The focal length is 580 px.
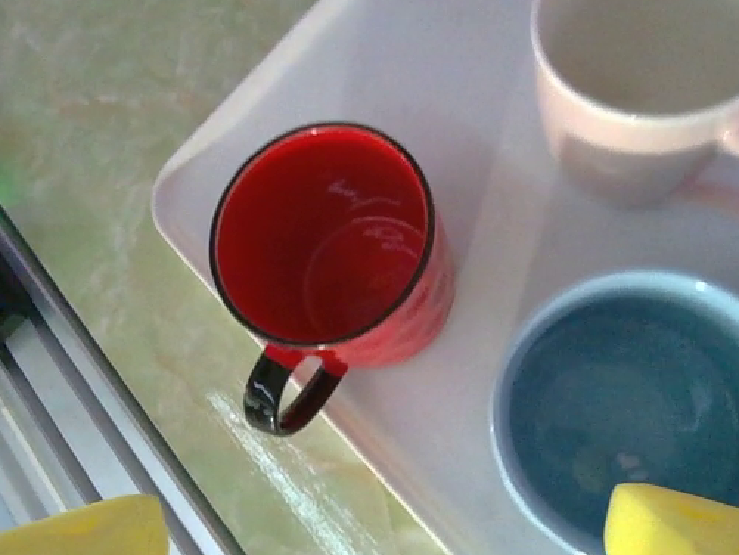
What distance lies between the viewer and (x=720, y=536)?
7.0cm

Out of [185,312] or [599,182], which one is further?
[185,312]

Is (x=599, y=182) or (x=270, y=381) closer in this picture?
(x=270, y=381)

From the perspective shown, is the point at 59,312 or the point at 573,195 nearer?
the point at 573,195

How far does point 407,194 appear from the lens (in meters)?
0.25

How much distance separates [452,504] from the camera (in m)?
0.25

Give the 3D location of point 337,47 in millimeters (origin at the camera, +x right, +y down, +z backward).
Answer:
(-19, -134, -339)

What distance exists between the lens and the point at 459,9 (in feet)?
1.06

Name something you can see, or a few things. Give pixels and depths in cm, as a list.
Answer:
- red cup (328, 254): 29.3 cm

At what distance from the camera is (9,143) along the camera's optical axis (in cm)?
40.2

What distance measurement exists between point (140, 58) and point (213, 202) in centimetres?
13.3

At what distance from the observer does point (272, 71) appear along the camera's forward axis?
0.34 m

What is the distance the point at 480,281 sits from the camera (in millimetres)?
278

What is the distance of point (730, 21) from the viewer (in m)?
0.20

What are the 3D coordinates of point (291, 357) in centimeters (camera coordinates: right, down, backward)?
(-2.9, 3.0, -21.2)

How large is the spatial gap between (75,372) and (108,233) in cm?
8.6

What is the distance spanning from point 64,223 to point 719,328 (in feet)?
1.19

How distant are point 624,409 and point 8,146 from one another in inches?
16.58
